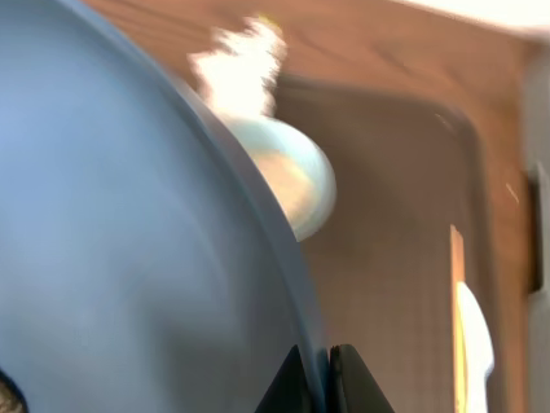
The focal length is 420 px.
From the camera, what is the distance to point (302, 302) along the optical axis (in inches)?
3.12

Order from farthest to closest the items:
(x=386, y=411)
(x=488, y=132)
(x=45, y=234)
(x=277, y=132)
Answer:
(x=488, y=132)
(x=277, y=132)
(x=45, y=234)
(x=386, y=411)

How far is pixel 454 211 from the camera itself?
0.430 m

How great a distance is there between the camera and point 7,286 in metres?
0.143

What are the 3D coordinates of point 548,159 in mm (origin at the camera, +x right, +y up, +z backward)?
(297, 51, -426)

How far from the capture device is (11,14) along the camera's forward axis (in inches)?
4.31

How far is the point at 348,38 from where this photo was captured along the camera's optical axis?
0.514 m

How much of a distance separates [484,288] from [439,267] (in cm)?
5.1

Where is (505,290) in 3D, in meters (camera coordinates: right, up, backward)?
(0.237, -0.086, -0.405)

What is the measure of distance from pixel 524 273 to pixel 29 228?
442 mm

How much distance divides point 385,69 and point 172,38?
24.6cm

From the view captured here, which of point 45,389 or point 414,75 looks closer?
point 45,389

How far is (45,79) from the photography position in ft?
0.383

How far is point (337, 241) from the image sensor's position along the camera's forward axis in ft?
1.327

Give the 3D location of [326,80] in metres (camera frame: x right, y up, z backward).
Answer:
(0.061, 0.144, -0.482)

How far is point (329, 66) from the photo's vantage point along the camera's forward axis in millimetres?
493

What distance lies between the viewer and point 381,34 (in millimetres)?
523

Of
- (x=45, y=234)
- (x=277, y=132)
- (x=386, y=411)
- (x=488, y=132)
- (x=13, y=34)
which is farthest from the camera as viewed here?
(x=488, y=132)

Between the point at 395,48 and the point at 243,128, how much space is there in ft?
0.812

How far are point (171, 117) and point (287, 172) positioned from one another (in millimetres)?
295

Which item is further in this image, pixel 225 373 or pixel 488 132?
pixel 488 132

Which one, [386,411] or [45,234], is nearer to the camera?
[386,411]

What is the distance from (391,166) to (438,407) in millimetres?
240
